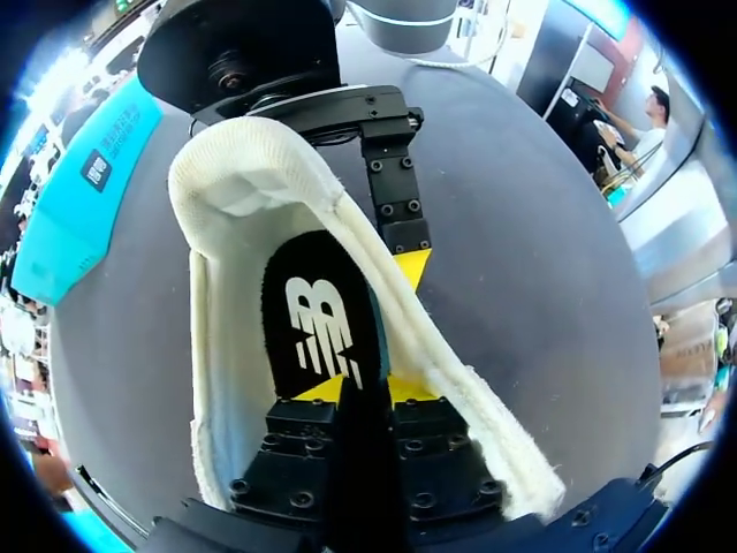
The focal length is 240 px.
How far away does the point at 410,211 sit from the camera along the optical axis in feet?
0.323

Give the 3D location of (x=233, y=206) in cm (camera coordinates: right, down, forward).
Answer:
(-4.4, -2.5, 6.9)

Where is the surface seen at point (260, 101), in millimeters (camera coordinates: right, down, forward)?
(-47, -80, 79)

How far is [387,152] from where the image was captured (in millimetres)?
94

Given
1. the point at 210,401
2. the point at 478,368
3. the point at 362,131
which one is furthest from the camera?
the point at 478,368

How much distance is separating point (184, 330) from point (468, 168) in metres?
0.275

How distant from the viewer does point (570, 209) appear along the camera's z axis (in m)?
0.181

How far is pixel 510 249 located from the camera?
6.48 inches

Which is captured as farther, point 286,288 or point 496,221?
point 496,221

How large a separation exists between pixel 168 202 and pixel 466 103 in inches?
14.87

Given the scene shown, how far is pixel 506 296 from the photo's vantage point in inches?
6.02

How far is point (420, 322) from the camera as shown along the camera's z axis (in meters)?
0.072

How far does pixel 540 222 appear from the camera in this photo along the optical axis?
0.569 feet

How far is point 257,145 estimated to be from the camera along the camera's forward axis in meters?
0.050

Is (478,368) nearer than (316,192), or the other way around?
(316,192)

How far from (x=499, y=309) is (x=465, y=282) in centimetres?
3.1

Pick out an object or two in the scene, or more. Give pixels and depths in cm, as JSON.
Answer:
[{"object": "insole", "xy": [317, 323], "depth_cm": 11.2}]

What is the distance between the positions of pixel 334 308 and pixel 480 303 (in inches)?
3.96
